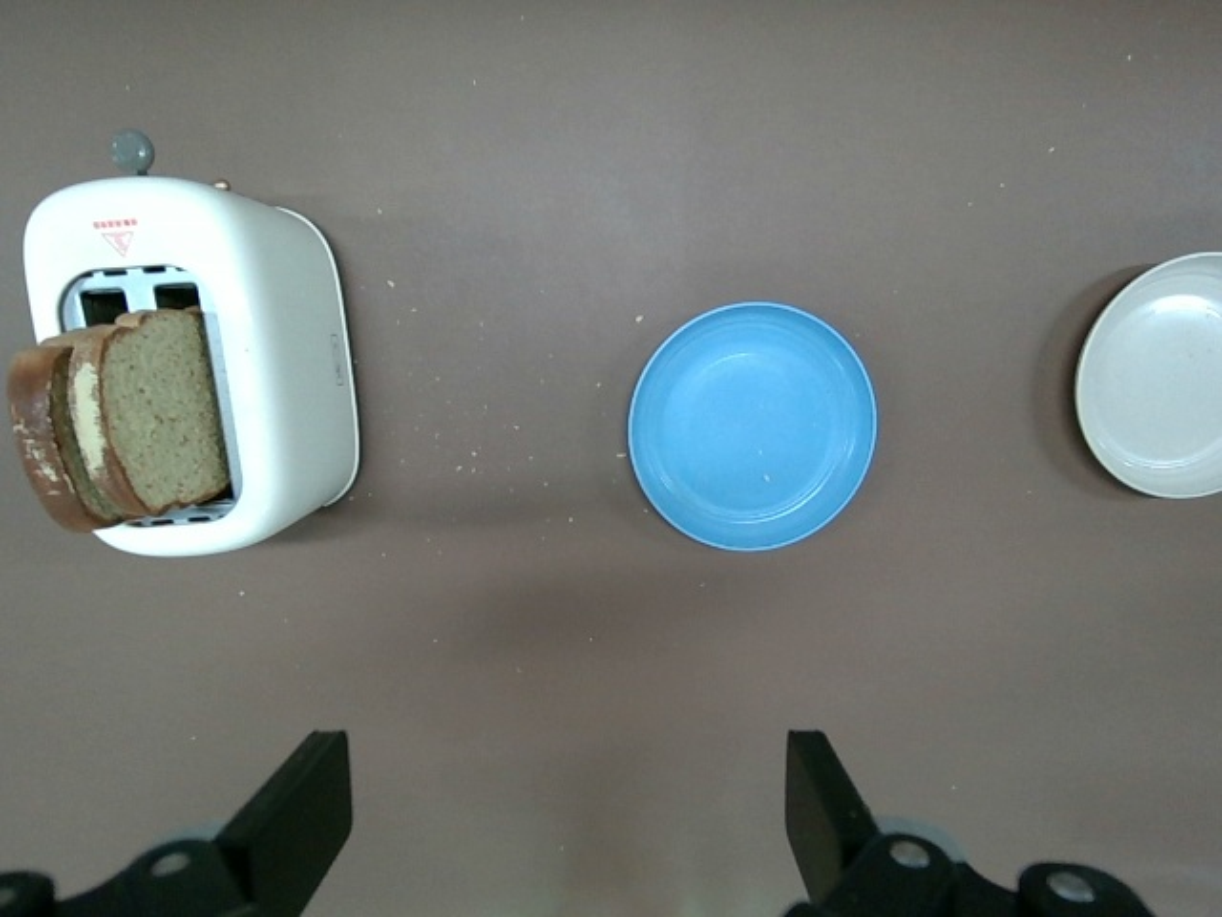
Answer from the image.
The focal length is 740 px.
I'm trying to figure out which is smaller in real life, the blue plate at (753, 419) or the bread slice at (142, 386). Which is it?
The bread slice.
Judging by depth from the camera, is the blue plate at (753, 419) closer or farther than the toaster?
Farther.
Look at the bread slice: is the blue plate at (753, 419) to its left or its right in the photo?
Right.
